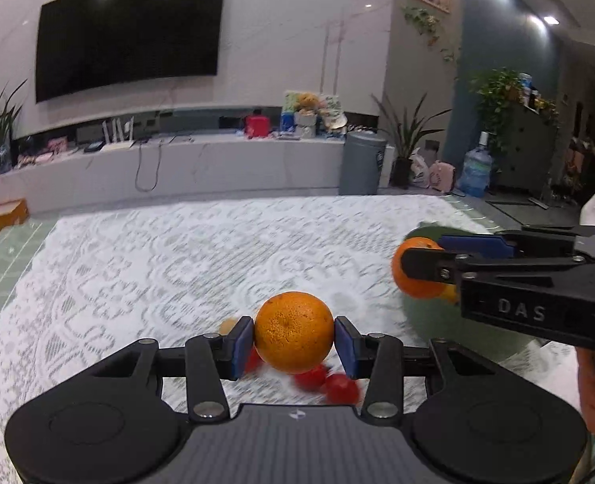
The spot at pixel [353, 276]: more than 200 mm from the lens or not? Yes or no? yes
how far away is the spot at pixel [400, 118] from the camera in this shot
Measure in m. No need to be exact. 2.02 m
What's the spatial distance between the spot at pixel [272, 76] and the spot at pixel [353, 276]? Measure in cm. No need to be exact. 174 cm
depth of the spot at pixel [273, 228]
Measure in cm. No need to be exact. 49 cm
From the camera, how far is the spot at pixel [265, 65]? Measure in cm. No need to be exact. 165 cm
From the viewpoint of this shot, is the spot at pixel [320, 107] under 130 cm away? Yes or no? no
